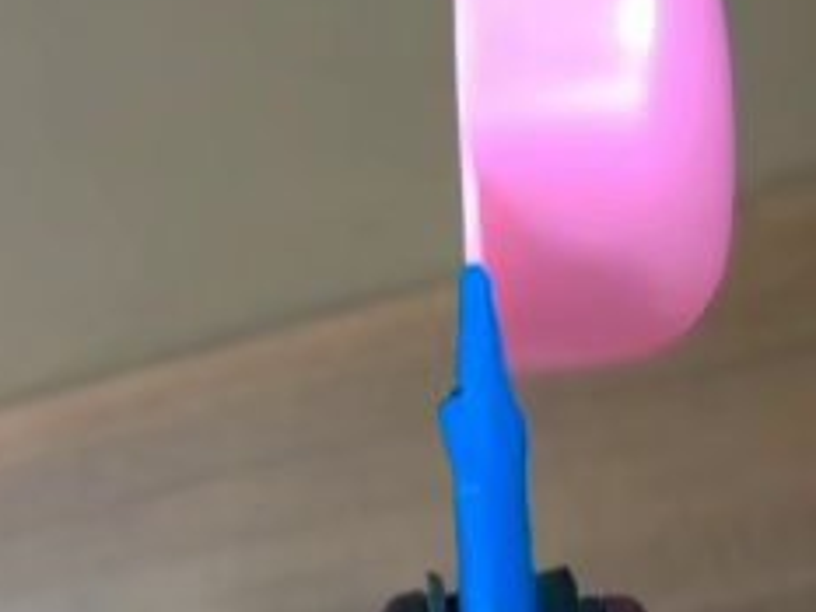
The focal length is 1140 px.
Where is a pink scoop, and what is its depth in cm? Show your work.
Pixel: (593, 47)
Edges: (461, 113), (731, 101)
Size in pixels = sqrt((731 - 461)^2 + (113 - 101)^2) = 270 px
Real size ≈ 3.1 cm
Depth = focal length * real size / size in pixels = 1140 * 3.1 / 270 = 13.1 cm
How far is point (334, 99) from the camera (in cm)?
54.9
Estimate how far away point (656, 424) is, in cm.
52.5
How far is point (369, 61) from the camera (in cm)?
53.6
